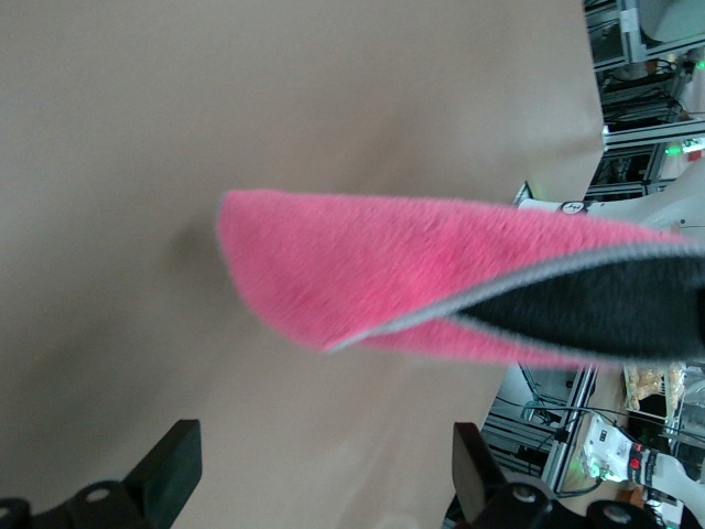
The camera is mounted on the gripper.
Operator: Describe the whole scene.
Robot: A folded, fuzzy cloth, pink on one side and dark grey on the other, stretches across the view in front of a plain beige surface. Two black gripper fingers show at the bottom. On the right are metal frames, cables, green lights and white robot arm parts.
Operator: Depth ordering question: the point at (197, 250) in front of the towel seen at (442, 277) relative to the camera? (Y/N)
Robot: N
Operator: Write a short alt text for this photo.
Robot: Pink and dark grey cloth above a robot gripper
Operator: Give the depth of the point at (644, 409) relative to the camera. In millimetres, please.
Robot: 1818 mm
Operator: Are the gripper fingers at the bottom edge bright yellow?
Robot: No, they're black.
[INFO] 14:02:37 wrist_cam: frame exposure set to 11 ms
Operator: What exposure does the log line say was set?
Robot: The exposure was set to 11 ms.
Operator: please estimate depth for the point at (270, 473)
In millimetres, please.
Robot: 501 mm
